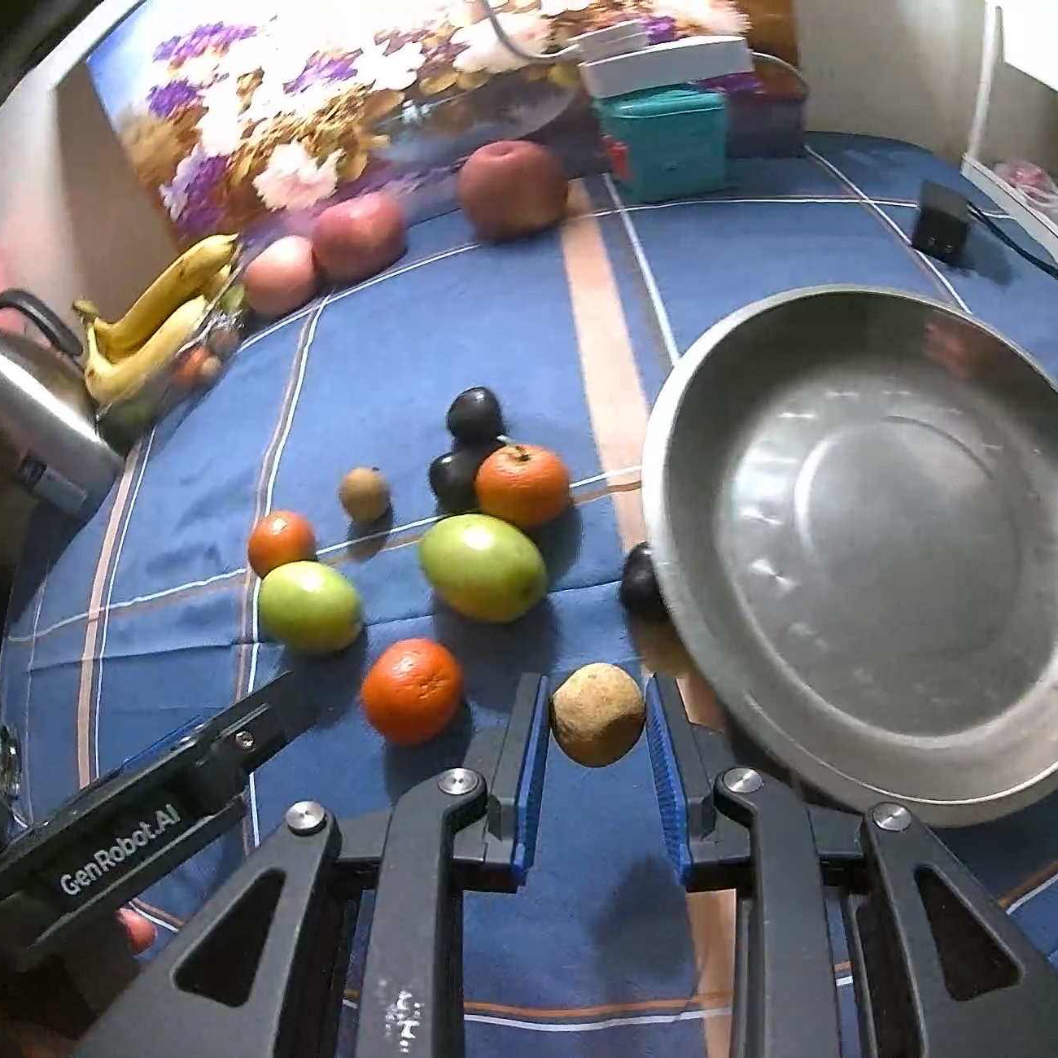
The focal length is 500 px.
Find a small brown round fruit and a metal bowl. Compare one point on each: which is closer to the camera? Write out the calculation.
Small brown round fruit: pixel (596, 714), depth: about 10.7 cm
Metal bowl: pixel (894, 556), depth: about 17.8 cm
Comparison: 10.7 < 17.8
Answer: small brown round fruit
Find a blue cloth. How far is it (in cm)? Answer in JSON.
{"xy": [180, 644], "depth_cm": 22.2}
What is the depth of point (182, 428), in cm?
30.6
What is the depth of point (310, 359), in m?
0.292
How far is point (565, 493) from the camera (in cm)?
19.5
